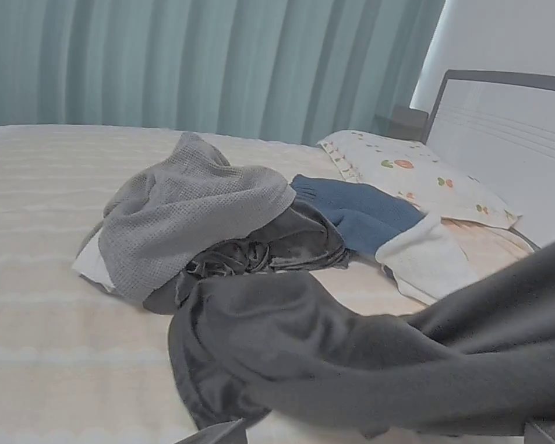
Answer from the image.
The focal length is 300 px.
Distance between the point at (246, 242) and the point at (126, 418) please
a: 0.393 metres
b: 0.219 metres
b: 0.219 metres
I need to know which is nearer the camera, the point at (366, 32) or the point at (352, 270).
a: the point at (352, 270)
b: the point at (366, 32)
a: the point at (352, 270)
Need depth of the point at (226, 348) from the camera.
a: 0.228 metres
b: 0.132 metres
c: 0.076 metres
a: 0.228 metres
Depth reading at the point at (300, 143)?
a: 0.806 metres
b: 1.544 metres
b: 1.544 metres
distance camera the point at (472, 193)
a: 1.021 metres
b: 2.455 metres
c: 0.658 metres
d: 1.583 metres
c: 0.658 metres
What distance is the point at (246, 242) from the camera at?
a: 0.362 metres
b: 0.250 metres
a: 0.362 metres
